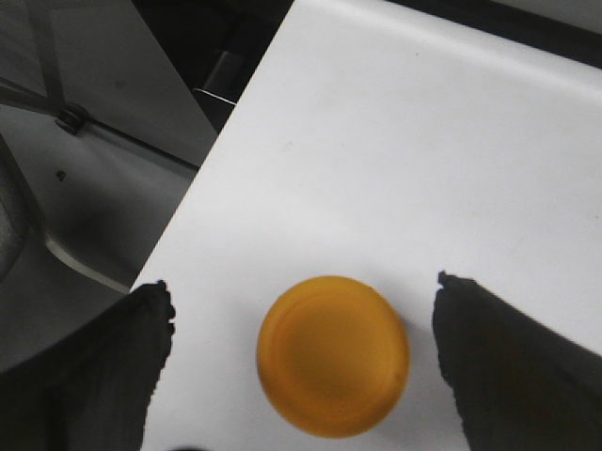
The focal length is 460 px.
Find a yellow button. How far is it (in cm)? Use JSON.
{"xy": [333, 351], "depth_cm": 11.5}
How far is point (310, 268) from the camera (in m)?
0.198
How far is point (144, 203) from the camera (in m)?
1.028
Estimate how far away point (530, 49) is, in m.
0.217
